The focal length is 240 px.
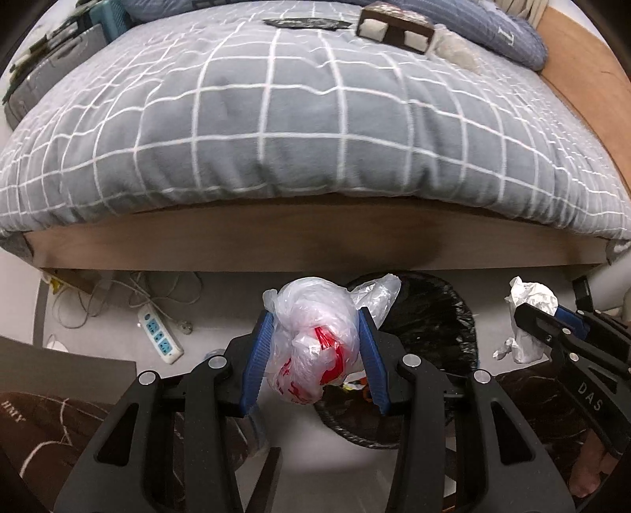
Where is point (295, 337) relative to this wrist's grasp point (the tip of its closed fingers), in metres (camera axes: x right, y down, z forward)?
(-0.008, -0.001, -0.029)

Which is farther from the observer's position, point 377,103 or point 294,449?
point 294,449

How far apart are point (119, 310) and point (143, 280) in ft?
0.42

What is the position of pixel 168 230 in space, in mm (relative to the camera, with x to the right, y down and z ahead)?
(-157, -32, 230)

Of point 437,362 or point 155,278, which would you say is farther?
point 155,278

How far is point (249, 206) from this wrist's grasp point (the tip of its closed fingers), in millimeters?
121

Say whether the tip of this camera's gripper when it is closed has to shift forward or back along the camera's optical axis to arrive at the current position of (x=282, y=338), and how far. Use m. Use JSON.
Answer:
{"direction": "back", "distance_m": 0.023}

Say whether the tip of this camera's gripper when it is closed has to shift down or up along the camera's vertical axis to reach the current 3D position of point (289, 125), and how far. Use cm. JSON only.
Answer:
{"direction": "up", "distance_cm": 11.5}

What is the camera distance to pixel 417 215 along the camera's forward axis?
8.71 inches

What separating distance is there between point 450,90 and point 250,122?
15.9 cm

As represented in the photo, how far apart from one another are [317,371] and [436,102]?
18.8cm

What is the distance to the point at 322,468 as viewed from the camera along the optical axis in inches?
17.26

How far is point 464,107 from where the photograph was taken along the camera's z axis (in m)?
0.14

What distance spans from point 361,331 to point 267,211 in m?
0.14

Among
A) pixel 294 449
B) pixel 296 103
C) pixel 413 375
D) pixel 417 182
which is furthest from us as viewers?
pixel 294 449

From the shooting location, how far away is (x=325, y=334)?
0.10m

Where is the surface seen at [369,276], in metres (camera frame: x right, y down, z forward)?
(0.083, 0.025, 0.355)

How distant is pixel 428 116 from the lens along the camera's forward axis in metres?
0.13

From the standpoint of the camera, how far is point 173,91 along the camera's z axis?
0.12 m

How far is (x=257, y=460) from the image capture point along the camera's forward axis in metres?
0.40

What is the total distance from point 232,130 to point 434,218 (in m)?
0.20

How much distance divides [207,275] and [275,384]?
0.56 m

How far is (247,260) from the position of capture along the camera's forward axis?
1.037ft

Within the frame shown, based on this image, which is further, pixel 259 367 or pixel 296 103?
pixel 296 103

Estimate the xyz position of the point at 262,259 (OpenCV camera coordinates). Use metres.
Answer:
(-0.067, 0.001, 0.314)

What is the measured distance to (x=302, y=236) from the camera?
0.842 ft

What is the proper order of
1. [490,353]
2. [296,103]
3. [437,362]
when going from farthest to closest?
[490,353]
[437,362]
[296,103]
